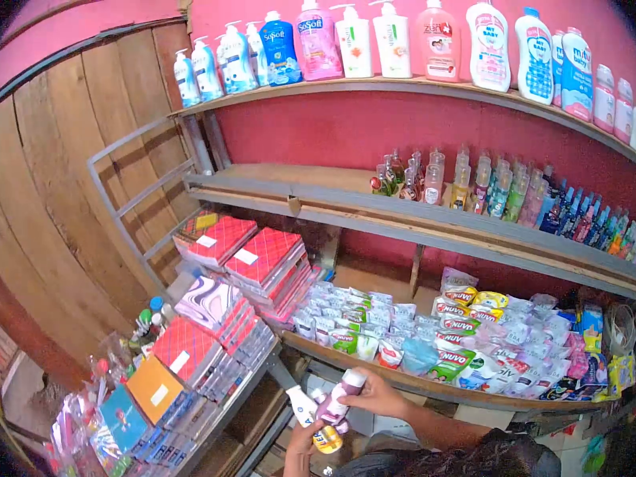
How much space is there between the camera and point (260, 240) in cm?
91.4

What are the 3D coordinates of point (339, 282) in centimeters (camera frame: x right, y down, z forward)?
(9.8, 19.8, 109.2)

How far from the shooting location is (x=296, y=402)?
0.42 metres

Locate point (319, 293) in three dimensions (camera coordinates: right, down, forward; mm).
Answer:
(4, 197, 857)

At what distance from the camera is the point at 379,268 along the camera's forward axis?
99.1cm

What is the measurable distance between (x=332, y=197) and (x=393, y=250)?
42.9 cm

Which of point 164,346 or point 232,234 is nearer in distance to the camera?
point 164,346

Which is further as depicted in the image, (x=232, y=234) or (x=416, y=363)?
(x=232, y=234)

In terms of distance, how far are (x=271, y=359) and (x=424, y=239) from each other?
2.317 ft

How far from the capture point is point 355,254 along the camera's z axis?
1041 mm

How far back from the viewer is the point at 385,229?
60.3 centimetres

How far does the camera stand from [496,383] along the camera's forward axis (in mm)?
494

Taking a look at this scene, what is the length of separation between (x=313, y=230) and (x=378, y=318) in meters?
0.49

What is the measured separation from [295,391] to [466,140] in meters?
0.81

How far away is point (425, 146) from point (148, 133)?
1.12 m

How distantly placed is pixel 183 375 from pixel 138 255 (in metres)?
0.60

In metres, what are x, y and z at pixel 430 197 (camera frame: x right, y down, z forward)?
(0.286, -0.103, 0.567)

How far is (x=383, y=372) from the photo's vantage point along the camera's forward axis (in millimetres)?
724

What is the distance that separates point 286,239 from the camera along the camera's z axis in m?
0.89

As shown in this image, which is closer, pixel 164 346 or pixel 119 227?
pixel 164 346

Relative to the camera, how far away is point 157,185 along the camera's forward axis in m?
0.90
